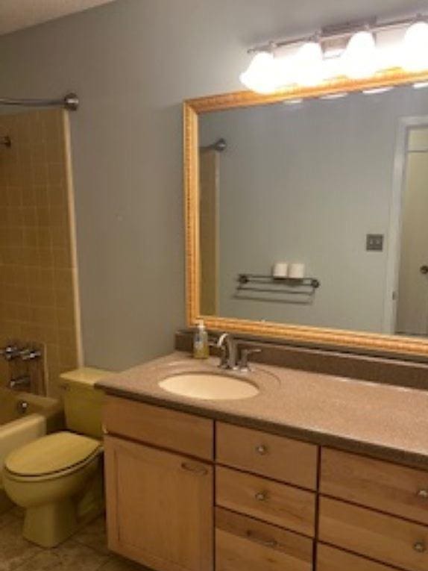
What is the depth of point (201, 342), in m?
1.917
